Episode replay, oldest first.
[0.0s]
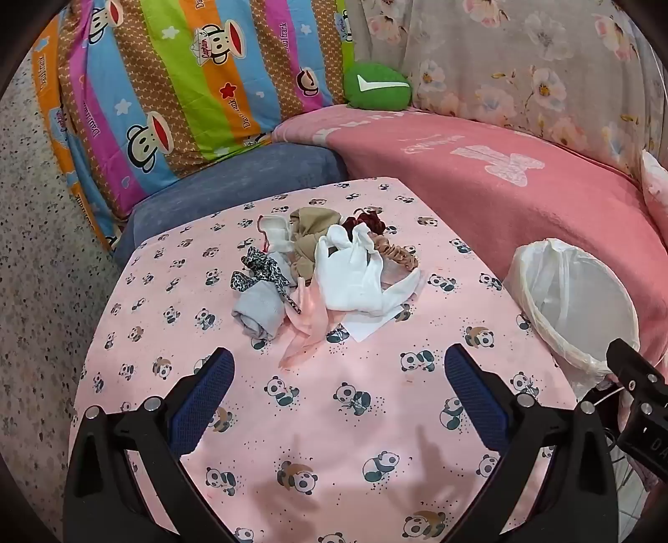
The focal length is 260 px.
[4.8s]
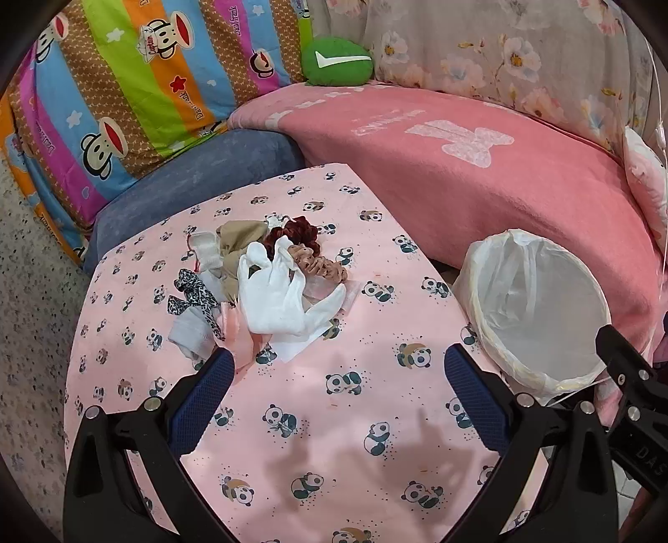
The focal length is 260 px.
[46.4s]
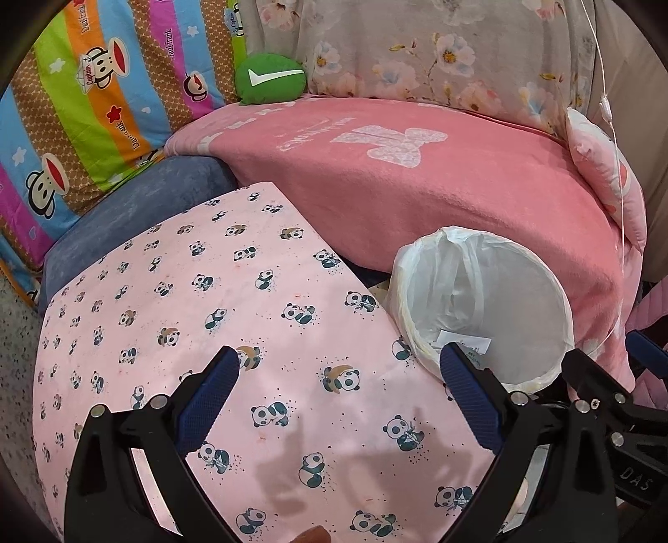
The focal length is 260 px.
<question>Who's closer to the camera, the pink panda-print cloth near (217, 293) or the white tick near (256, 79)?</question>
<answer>The pink panda-print cloth is closer.</answer>
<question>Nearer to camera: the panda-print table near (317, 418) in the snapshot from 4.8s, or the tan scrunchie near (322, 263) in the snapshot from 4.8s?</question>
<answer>The panda-print table is closer.</answer>
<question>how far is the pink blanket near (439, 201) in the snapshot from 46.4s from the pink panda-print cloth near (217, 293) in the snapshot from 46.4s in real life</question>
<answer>Somewhere around 36.3 centimetres.</answer>
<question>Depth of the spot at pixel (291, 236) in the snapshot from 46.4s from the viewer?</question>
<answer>That's 37.0 centimetres.</answer>
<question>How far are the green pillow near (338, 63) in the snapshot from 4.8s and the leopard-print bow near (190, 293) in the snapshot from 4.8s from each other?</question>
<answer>Around 120.8 centimetres.</answer>
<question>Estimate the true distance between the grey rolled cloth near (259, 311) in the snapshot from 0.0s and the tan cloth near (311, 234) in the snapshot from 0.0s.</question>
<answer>About 11.5 centimetres.</answer>
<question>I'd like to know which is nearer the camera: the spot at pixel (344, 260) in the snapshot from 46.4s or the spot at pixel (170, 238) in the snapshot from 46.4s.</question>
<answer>The spot at pixel (170, 238) in the snapshot from 46.4s, it seems.</answer>
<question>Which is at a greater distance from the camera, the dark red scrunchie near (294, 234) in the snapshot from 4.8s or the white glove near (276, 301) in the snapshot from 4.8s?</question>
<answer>The farther one is the dark red scrunchie.</answer>
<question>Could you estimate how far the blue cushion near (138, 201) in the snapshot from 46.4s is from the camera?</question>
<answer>Roughly 57.0 centimetres from the viewpoint.</answer>
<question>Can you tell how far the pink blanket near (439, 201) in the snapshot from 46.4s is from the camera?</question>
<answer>The depth is 39.2 centimetres.</answer>
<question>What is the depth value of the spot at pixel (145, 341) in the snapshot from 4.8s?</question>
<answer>I'd say 28.0 centimetres.</answer>
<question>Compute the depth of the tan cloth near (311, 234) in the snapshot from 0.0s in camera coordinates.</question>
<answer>About 31.1 centimetres.</answer>
